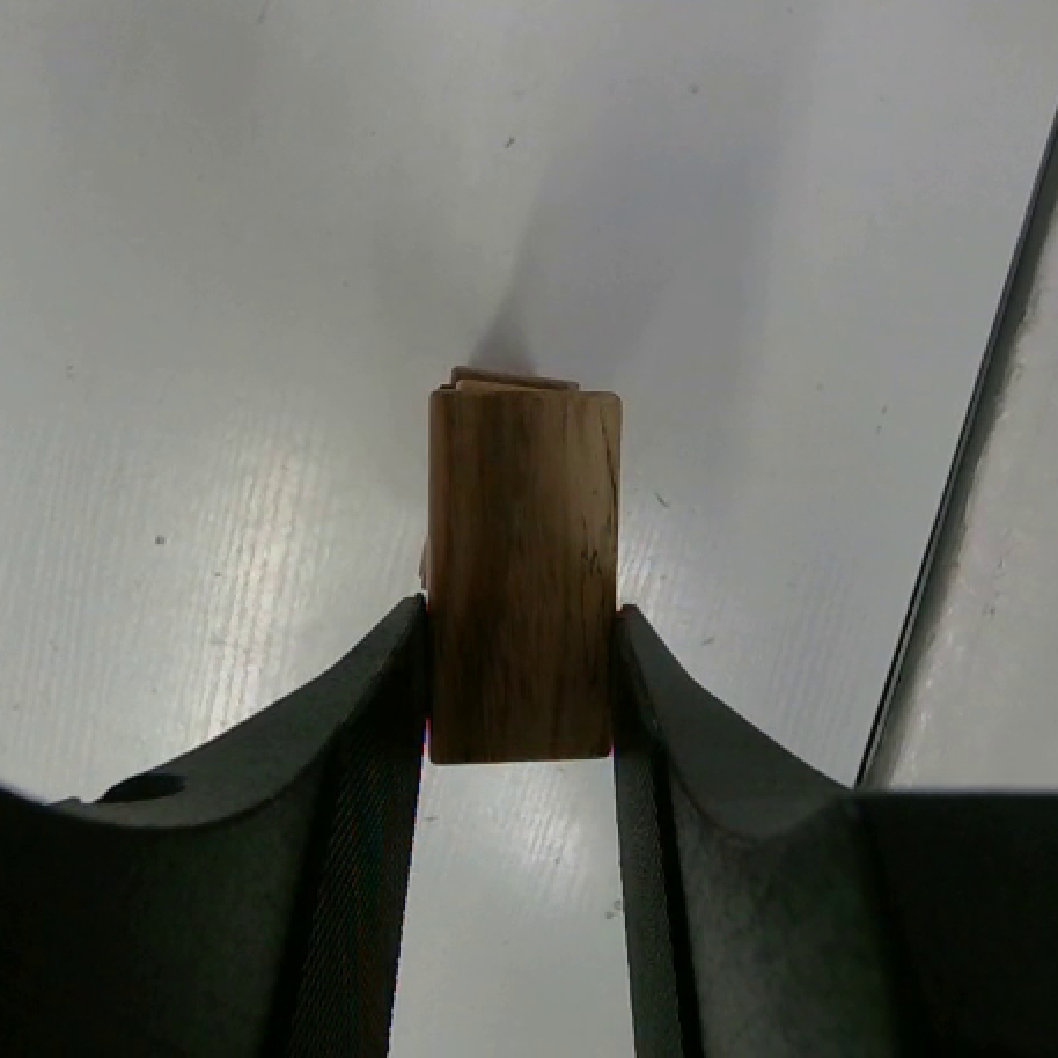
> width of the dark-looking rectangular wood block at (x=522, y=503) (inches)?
1.1 in.
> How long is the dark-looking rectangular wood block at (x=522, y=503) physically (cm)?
5.8 cm.
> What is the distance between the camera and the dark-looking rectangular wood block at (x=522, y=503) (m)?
0.140 m.
